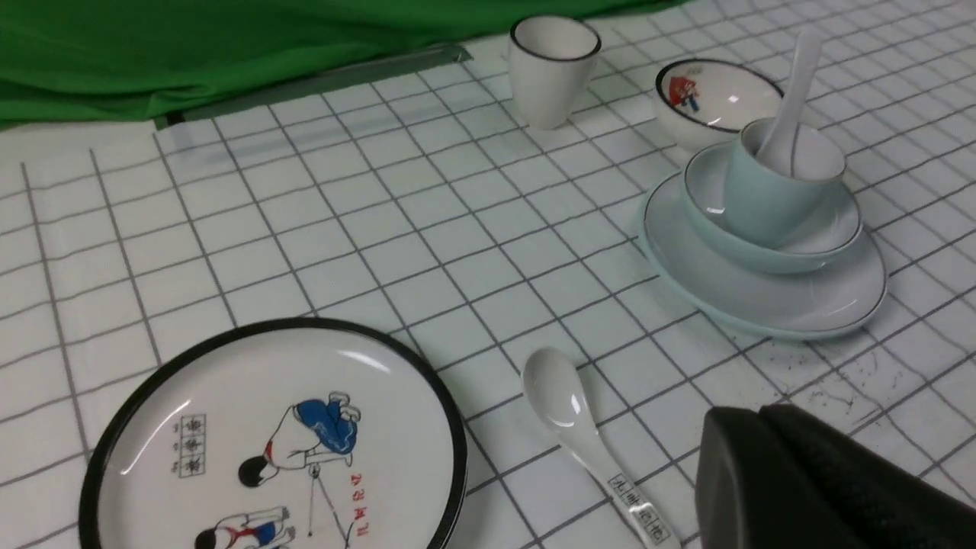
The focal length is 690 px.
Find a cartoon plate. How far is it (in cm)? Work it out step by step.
Location: (286, 437)
Edge pixels: (104, 433), (463, 433)
Apparent size = 463 - 104 = 359 px
Actual size ≈ 18.5 cm
Depth = focal length * actual size / apparent size = 690 * 18.5 / 359 = 35.6 cm
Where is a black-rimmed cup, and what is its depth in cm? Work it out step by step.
Location: (553, 43)
Edge pixels: (507, 57), (586, 84)
Apparent size = sqrt((586 - 507)^2 + (84 - 57)^2) = 83 px
Actual size ≈ 6.9 cm
Depth = focal length * actual size / apparent size = 690 * 6.9 / 83 = 57.4 cm
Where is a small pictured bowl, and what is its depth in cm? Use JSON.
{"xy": [713, 96], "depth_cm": 63.2}
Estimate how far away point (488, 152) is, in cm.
58.7
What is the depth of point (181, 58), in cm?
58.6
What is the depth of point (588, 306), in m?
0.47
